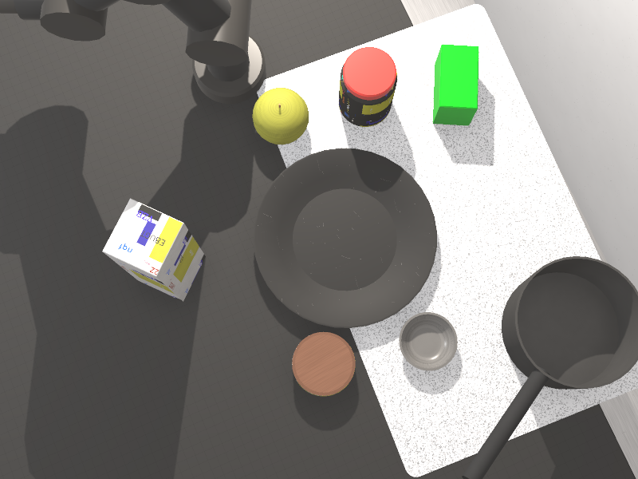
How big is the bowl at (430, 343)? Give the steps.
Physical size ≈ 7.8 cm
Opposite edges: (407, 320), (448, 361)
Apparent size = √((448 - 407)² + (361 - 320)²) = 58 px
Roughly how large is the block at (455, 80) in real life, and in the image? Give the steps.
Physical size ≈ 11.2 cm
Opposite edges: (454, 125), (457, 45)
Apparent size = √((457 - 454)² + (125 - 45)²) = 80 px
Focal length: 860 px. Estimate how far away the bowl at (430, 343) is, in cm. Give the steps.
Depth = focal length · physical size / apparent size = 860 · 7.8 / 58 = 115.7 cm
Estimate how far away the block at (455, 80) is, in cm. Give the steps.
Depth = focal length · physical size / apparent size = 860 · 11.2 / 80 = 120.4 cm
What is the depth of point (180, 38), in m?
1.28
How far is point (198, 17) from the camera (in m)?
1.05
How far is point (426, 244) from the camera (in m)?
1.20
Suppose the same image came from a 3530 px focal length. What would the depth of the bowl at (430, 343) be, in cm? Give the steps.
Depth = focal length · physical size / apparent size = 3530 · 7.8 / 58 = 474.7 cm
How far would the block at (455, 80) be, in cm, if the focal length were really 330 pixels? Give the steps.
Depth = focal length · physical size / apparent size = 330 · 11.2 / 80 = 46.2 cm
